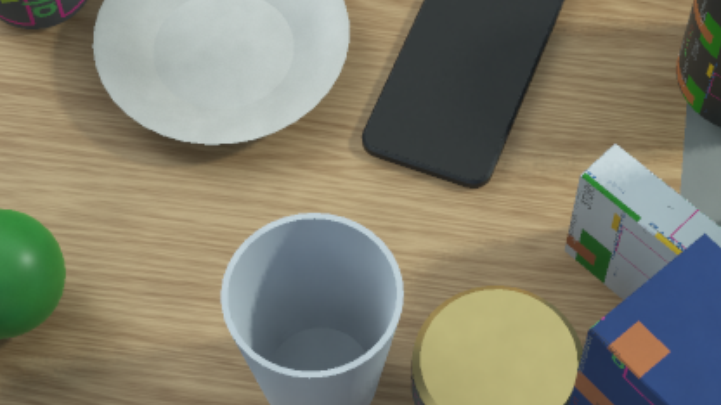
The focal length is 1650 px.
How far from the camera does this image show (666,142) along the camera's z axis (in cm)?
90.6

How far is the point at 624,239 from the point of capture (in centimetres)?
81.3

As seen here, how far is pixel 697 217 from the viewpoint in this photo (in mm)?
791

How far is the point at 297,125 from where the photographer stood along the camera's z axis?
916mm

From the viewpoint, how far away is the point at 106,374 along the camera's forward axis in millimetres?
845

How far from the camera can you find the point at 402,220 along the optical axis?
2.906 feet
